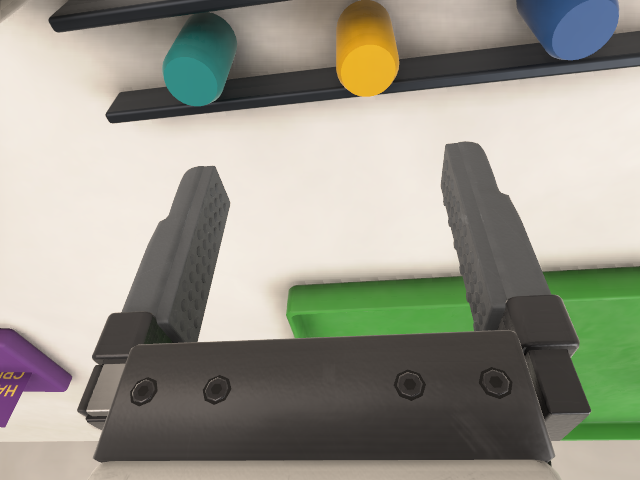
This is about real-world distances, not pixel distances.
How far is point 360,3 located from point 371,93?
0.218 feet

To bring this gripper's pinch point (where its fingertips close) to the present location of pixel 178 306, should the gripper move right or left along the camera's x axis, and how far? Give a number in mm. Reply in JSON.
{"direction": "left", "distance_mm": 36}

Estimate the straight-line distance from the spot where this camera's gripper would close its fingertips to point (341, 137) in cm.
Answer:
25.0

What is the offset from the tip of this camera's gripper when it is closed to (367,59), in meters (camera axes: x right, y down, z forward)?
(0.026, -0.090, 0.121)

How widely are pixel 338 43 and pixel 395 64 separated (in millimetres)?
42

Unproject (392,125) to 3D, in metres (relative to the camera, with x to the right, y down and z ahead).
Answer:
(0.063, -0.100, 0.356)

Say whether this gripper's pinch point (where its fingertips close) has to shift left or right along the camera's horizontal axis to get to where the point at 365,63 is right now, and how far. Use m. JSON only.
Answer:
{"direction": "right", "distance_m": 0.025}

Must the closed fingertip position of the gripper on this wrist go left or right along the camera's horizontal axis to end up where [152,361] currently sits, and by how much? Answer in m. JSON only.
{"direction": "left", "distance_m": 0.033}

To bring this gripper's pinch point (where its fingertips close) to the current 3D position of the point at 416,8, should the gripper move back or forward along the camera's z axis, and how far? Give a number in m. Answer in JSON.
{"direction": "forward", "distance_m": 0.156}

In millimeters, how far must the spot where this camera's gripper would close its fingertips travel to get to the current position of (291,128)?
247

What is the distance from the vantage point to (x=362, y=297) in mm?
516

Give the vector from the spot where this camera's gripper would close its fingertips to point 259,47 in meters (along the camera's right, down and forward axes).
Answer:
(-0.049, -0.125, 0.179)

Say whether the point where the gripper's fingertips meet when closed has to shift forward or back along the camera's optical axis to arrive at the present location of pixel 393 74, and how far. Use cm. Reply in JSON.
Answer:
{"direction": "forward", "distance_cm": 12.8}

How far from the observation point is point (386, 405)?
6.3 cm

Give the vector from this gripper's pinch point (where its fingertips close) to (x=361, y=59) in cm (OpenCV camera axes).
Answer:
(2.2, -9.0, 12.1)

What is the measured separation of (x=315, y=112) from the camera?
0.349 meters

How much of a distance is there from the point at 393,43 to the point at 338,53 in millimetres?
34

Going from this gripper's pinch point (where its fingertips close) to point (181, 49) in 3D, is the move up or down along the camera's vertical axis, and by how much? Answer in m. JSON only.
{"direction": "up", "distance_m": 0.098}

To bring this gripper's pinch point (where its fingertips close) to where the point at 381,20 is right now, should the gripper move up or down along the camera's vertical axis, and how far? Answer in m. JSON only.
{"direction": "up", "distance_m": 0.121}

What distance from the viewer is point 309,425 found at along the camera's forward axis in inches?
2.45
